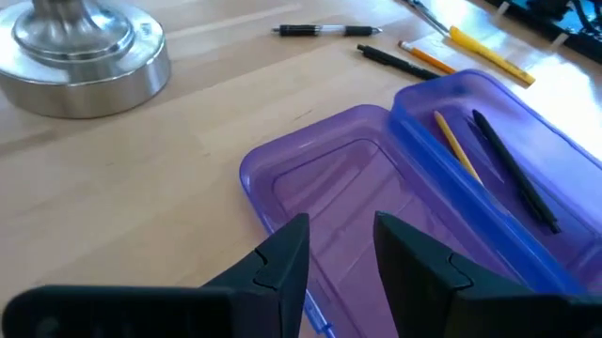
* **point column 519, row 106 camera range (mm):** 344
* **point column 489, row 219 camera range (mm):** 242
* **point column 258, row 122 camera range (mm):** 268
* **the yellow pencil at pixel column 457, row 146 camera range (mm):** 292
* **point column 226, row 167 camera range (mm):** 234
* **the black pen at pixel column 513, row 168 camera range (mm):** 290
